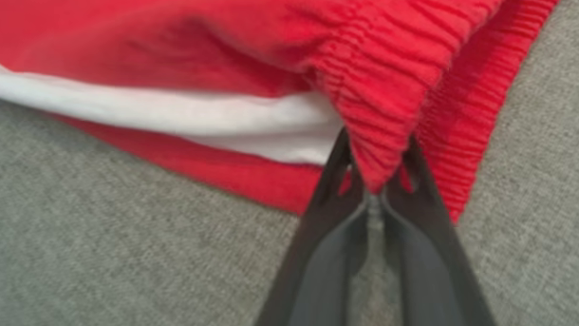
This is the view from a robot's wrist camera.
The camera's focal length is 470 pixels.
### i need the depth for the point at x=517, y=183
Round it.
0.10 m

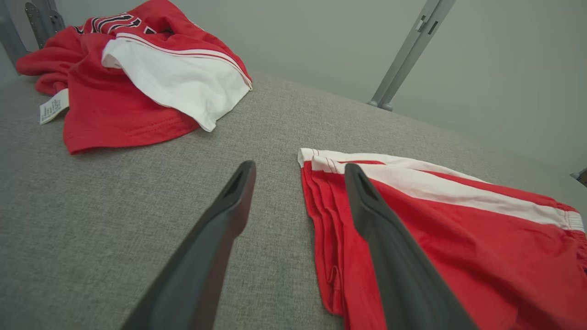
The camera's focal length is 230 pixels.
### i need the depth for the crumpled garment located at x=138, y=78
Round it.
0.18 m

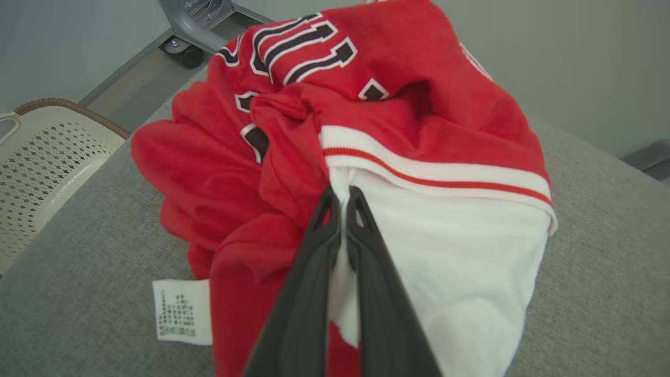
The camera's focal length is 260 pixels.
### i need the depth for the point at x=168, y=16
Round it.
0.42 m

